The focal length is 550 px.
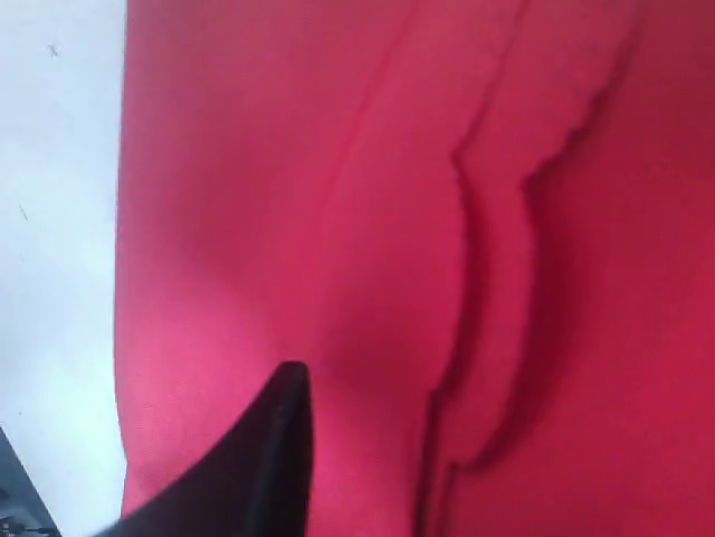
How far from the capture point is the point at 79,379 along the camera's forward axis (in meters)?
0.28

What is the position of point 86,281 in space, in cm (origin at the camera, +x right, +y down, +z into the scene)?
(-12.2, 1.6, 25.2)

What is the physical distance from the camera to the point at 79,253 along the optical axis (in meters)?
0.25

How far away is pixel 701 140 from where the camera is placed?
0.08 m

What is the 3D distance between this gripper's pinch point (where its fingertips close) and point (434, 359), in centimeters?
1.8

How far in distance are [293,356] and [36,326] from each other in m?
0.22

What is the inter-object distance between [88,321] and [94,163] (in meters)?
0.07

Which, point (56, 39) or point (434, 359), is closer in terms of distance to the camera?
point (434, 359)

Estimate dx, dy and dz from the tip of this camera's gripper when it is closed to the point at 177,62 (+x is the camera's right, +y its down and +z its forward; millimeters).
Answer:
(-57, -91, 51)

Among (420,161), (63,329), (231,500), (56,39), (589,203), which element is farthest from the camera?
(63,329)

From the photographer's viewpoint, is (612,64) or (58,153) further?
(58,153)

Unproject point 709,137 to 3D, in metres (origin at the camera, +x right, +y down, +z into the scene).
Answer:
(0.050, -0.015, 0.078)

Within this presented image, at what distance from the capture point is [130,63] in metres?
0.19

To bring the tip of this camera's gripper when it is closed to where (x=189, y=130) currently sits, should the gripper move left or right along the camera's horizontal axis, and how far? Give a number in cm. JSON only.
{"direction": "left", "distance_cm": 5.4}

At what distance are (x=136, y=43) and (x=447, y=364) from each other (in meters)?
0.14

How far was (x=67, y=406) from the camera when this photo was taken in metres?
0.29

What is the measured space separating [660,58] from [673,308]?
0.128 ft

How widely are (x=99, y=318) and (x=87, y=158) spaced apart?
0.07m

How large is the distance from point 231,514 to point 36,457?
1.131 ft

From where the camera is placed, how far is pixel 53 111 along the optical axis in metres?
0.25

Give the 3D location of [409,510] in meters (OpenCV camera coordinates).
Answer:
(0.013, 0.064, 0.134)

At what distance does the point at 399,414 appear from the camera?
0.434 feet

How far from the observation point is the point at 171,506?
0.07 m

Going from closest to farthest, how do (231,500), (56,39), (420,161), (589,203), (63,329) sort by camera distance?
(231,500) → (589,203) → (420,161) → (56,39) → (63,329)

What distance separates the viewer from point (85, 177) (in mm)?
241

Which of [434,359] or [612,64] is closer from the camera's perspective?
[612,64]

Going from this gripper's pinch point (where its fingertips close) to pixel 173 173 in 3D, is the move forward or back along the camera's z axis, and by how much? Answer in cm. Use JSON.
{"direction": "forward", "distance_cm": 6.5}
